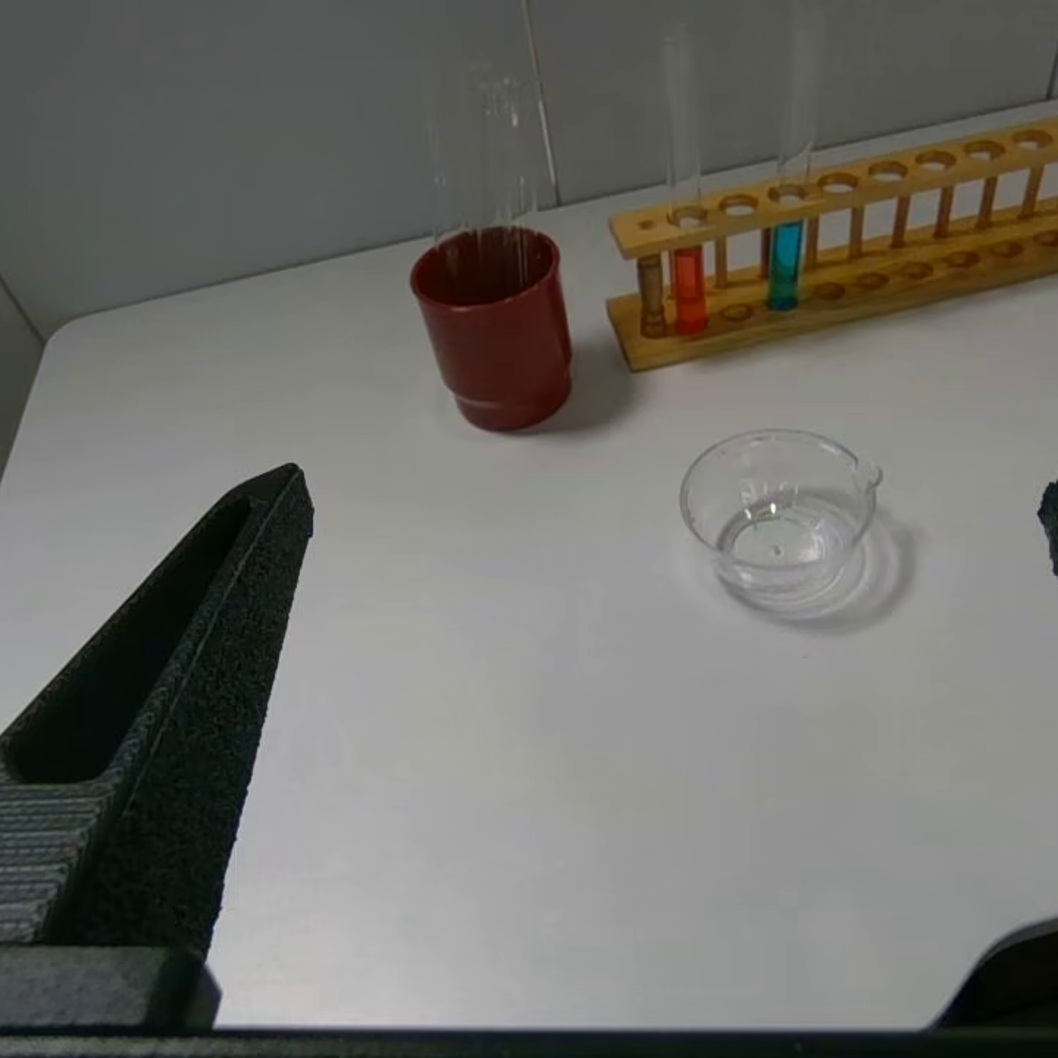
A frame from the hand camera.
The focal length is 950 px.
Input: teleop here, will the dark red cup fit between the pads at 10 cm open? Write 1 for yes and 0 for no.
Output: 1
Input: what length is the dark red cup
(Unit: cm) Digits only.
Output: 11.1
